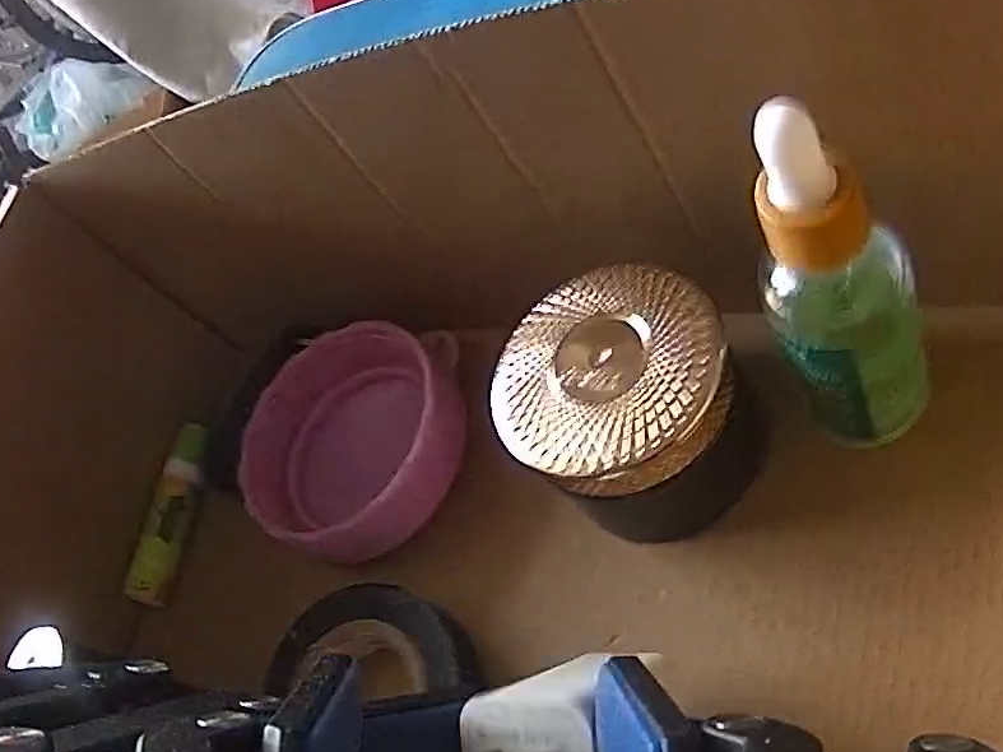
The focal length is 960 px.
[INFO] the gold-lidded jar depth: 22.1 cm
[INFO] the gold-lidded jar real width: 6.9 cm
